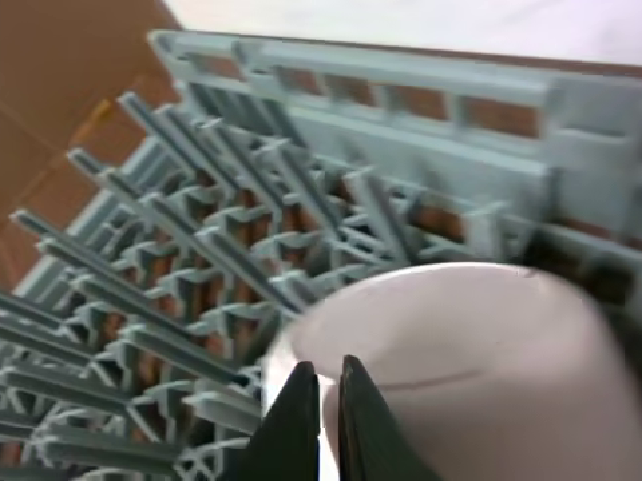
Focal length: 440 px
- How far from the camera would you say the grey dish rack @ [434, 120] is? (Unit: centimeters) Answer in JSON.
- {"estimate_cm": 22}
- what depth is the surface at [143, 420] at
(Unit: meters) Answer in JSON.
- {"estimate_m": 0.25}
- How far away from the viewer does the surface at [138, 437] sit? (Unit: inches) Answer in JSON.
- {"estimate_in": 10}
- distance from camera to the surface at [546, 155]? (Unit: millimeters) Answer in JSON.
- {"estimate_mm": 183}
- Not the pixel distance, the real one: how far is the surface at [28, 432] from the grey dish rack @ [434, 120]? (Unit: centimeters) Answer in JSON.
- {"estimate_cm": 31}
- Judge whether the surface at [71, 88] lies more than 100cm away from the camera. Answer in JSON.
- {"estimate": false}
